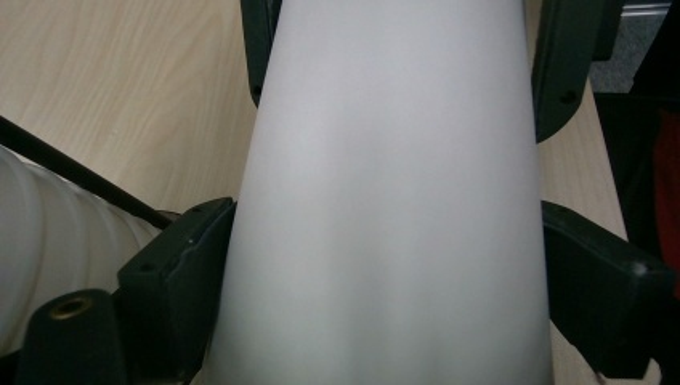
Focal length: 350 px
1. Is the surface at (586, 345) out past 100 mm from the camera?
Nope.
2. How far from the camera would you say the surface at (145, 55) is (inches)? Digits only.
9.7
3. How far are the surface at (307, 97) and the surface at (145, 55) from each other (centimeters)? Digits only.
23.9
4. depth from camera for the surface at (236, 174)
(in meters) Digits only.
0.196
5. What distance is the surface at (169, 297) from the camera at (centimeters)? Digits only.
6.1
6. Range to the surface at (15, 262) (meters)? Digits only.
0.076
